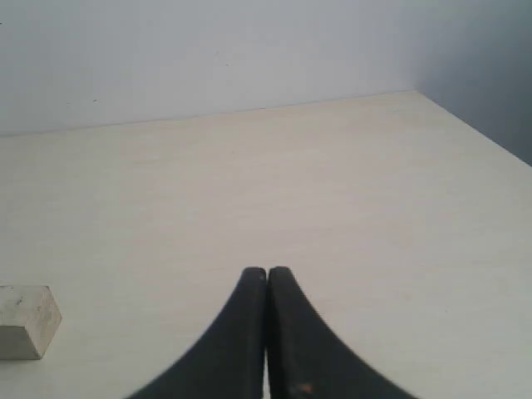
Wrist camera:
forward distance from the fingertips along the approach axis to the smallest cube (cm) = 14.1
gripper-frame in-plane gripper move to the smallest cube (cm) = left: 16.7 and down: 12.3
